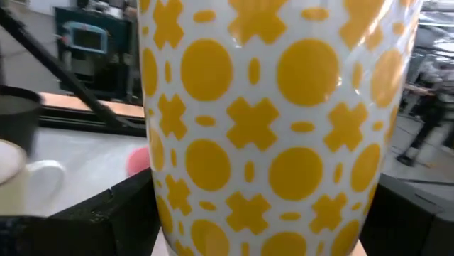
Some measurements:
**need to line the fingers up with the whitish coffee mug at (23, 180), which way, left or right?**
left

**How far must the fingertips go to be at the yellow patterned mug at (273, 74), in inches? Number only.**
2.6

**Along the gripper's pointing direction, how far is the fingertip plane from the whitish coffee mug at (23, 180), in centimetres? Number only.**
9.8

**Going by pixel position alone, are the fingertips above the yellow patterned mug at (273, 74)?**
no

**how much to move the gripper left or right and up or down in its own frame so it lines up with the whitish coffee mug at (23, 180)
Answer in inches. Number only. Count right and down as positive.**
[-8.5, 2.9]

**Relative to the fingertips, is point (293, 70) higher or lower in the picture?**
higher

